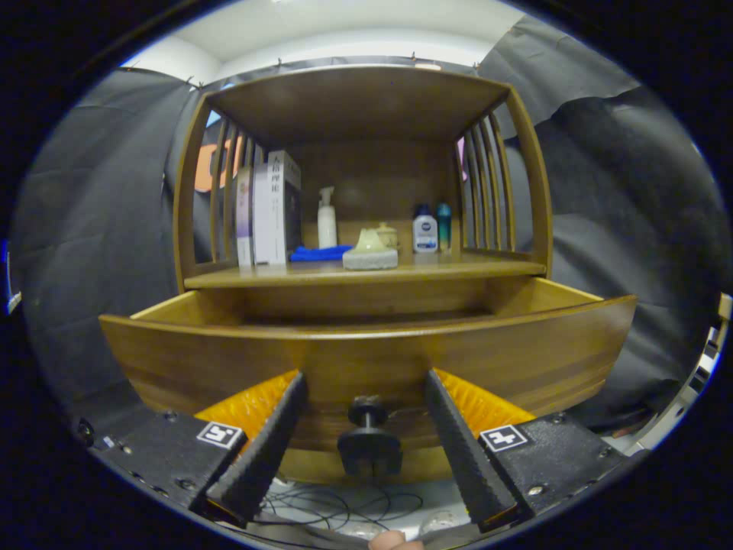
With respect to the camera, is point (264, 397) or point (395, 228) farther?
point (395, 228)

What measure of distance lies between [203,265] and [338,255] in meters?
0.255

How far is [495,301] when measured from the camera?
0.400 m

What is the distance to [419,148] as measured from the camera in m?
0.578

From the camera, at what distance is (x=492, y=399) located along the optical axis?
0.095 m

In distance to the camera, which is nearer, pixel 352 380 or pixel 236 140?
pixel 352 380

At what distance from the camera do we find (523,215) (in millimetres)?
775

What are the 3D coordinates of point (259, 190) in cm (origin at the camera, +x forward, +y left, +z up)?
(43.9, 21.9, 19.7)

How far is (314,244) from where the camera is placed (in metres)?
0.624

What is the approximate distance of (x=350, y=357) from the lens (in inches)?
5.42

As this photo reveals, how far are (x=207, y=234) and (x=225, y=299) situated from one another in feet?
2.582

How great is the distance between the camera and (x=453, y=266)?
312 mm

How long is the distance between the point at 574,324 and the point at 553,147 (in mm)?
956

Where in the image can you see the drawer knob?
(366, 413)

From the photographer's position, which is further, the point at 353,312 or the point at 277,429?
the point at 353,312

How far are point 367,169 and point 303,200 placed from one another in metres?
0.193

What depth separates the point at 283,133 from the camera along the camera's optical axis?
1.591 ft

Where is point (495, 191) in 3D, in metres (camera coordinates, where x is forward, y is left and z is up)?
(0.404, -0.248, 0.188)
